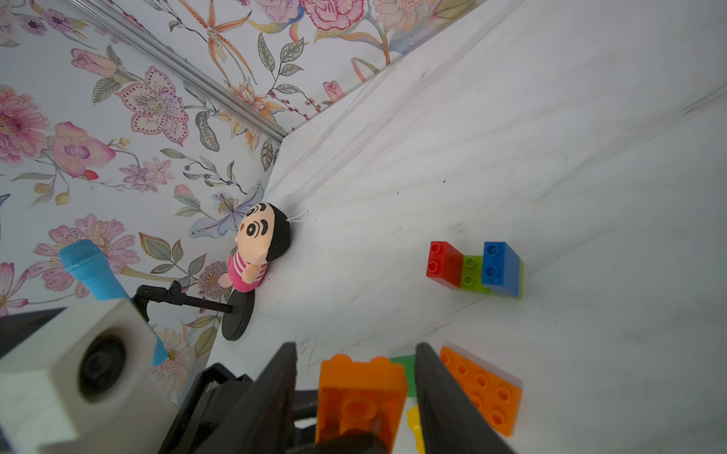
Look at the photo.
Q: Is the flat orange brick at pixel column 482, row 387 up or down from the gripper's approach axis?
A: Down
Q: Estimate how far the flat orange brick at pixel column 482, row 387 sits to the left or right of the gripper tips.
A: 97mm right
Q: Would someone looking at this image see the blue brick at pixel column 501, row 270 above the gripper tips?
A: Yes
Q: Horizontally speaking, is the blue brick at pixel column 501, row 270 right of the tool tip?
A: Yes
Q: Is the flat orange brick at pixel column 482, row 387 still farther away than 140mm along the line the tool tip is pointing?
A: No
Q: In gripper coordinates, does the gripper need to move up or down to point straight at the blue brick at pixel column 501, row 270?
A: Down
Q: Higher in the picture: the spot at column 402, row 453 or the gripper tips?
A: The gripper tips
